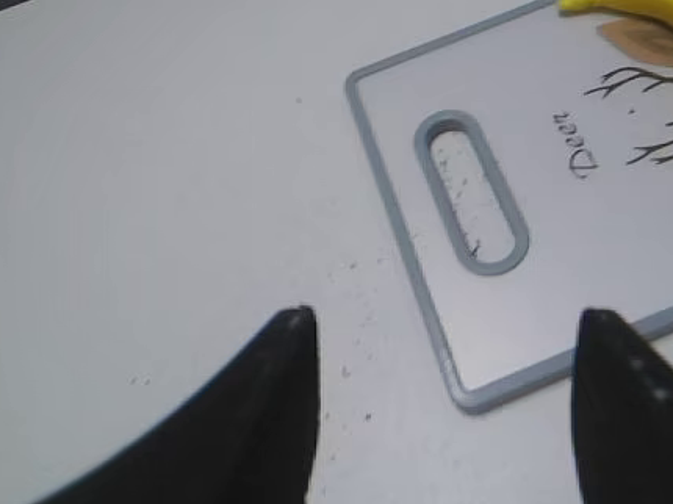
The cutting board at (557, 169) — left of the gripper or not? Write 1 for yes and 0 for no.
0
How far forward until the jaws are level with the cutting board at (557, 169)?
27.8 cm
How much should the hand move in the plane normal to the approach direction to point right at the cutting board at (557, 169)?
right by 6.3 cm / down by 7.4 cm
